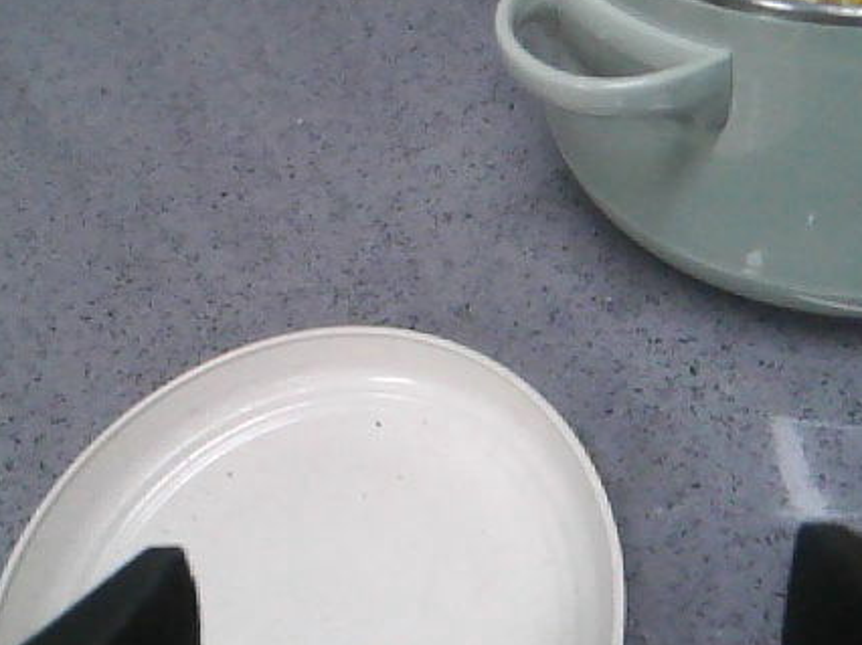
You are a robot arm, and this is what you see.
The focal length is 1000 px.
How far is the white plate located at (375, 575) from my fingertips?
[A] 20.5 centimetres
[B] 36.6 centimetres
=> [A]
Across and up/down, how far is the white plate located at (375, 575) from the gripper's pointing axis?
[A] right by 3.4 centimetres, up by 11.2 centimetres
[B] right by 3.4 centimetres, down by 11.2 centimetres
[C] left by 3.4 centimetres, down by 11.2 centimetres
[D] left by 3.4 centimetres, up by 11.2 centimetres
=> [C]
